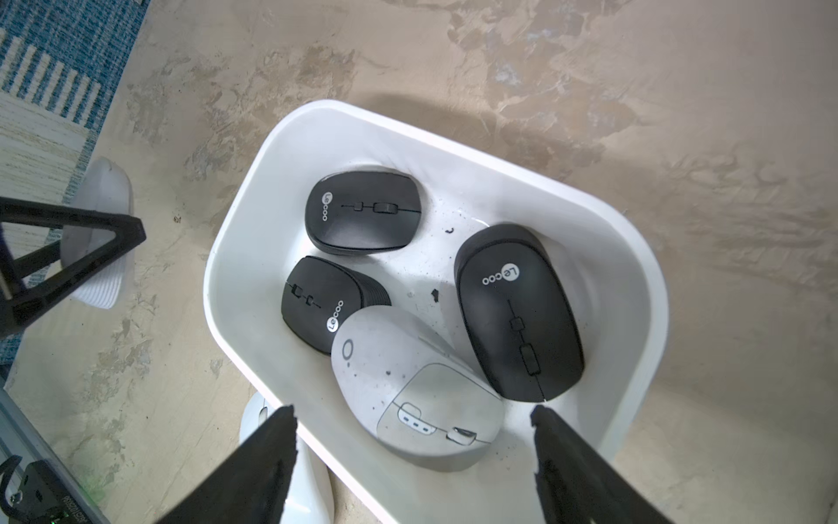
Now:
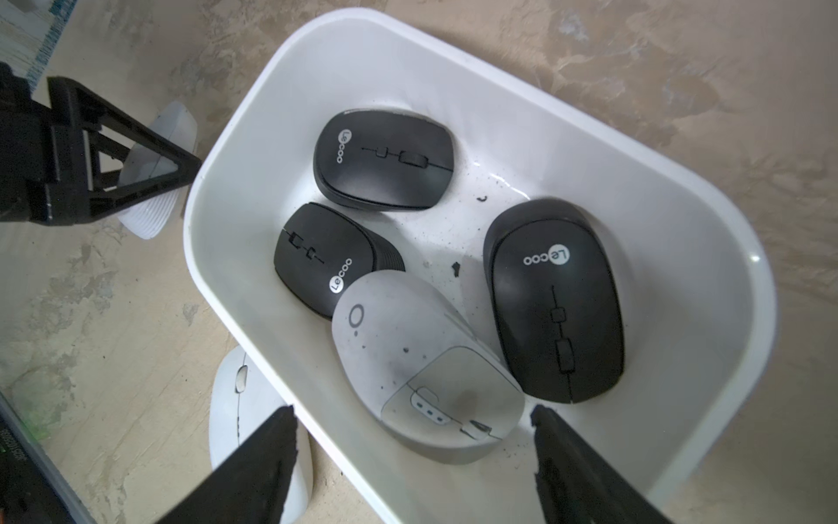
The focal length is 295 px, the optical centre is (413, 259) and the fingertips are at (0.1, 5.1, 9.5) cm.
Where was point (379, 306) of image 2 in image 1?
[364, 338]
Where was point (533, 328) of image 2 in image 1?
[499, 338]
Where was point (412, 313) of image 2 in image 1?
[391, 340]
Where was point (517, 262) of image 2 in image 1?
[478, 283]
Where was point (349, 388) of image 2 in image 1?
[350, 413]
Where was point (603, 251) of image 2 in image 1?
[549, 263]
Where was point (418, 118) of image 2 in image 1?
[386, 171]
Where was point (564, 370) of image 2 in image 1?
[532, 372]
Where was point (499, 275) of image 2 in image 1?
[466, 296]
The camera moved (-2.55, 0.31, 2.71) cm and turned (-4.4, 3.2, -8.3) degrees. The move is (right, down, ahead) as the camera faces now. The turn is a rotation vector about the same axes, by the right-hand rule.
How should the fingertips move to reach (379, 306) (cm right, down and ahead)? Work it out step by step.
Match in image 1: (364, 338)
Lens distortion: small
Without the rotation = (364, 338) rotated by (4.4, -3.2, 8.3) degrees = (339, 306)
Parallax in x = 339 - 379 = -40 px
Pixels from centre = 339 - 413 = -74 px
Depth = (focal length × move right - pixels from centre × move ahead) / parallax = (295 × (-2.55) - (-74) × 2.71) / (-40) = (-752.25 - (-200.54)) / (-40) = -551.71 / (-40) = 13.8 cm
Right of the camera ≈ -1.6 cm
Down from the camera ≈ 2.0 cm
Offset = (right, down, depth) - fingertips = (-1.6, 2.0, 13.8) - (0.1, 5.1, 9.5) = (-1.7, -3.1, 4.3) cm
Is that point where the fingertips would close? no
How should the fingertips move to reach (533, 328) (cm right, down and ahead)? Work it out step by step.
Match in image 1: (499, 338)
Lens distortion: small
Without the rotation = (499, 338) rotated by (4.4, -3.2, 8.3) degrees = (470, 323)
Parallax in x = 470 - 533 = -63 px
Pixels from centre = 470 - 413 = 57 px
Depth = (focal length × move right - pixels from centre × move ahead) / parallax = (295 × (-2.55) - 57 × 2.71) / (-63) = (-752.25 - 154.47) / (-63) = -906.72 / (-63) = 14.4 cm
Right of the camera ≈ 5.8 cm
Down from the camera ≈ 3.1 cm
Offset = (right, down, depth) - fingertips = (5.8, 3.1, 14.4) - (0.1, 5.1, 9.5) = (5.7, -2.0, 4.9) cm
Is that point where the fingertips would close? no
